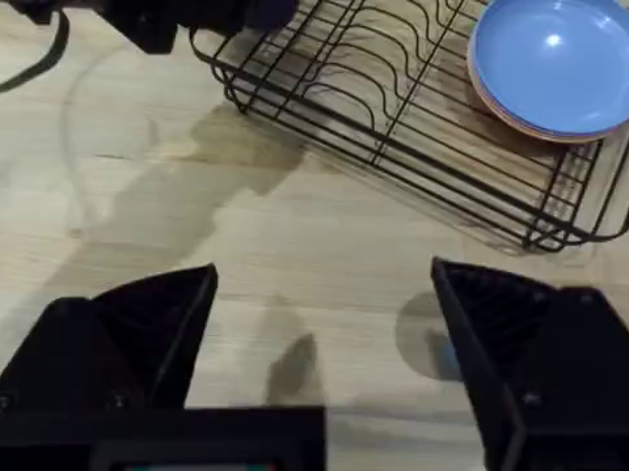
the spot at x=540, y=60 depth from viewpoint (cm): 48.8
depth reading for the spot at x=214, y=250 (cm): 45.4
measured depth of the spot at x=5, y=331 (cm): 42.9
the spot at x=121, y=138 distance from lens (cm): 49.4
